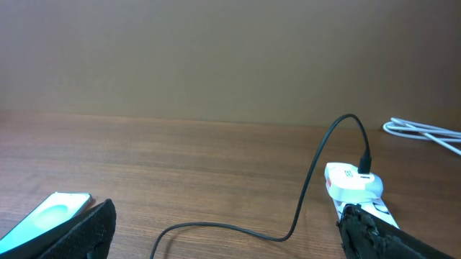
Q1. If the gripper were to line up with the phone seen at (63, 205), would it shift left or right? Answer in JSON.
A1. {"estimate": "left"}

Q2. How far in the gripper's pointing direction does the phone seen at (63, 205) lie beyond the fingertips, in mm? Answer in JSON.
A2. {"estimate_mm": 193}

